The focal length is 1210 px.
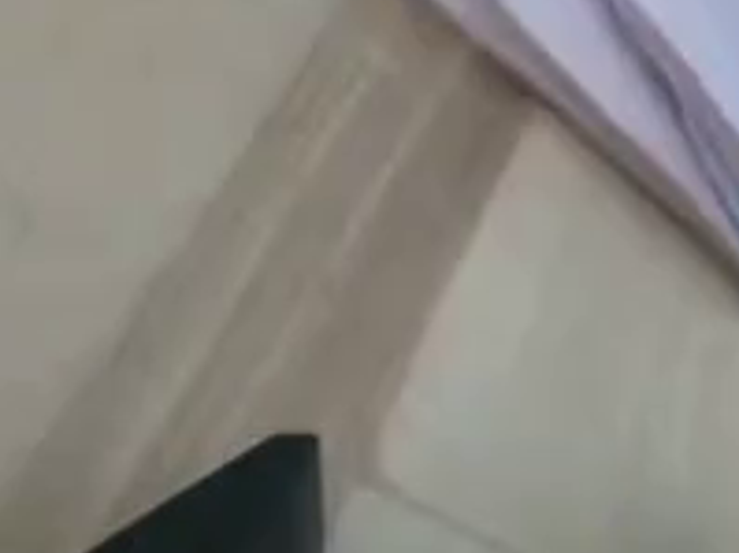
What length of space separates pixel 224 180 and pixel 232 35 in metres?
0.01

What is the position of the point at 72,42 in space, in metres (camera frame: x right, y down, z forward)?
(-0.028, -0.022, 0.116)

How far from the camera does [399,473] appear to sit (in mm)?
113

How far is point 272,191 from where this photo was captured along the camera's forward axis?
11.7cm

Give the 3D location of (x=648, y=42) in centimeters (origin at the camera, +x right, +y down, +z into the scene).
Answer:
(3.2, -2.7, 13.5)

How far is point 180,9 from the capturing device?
0.395 feet

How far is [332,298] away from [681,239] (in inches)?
1.58

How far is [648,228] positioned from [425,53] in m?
0.03

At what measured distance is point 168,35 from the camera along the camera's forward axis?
11.9 centimetres

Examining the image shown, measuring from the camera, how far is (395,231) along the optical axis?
4.72 inches

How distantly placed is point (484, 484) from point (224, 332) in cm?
2.8

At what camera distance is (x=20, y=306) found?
0.352 feet

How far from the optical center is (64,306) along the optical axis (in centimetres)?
10.8

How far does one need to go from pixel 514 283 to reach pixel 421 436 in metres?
0.02

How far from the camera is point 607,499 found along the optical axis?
0.386ft

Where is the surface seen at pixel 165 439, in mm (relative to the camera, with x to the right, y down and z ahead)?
(-18, 14, 107)

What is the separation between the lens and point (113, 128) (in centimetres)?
11.5

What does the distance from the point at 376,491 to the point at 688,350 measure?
0.124 feet
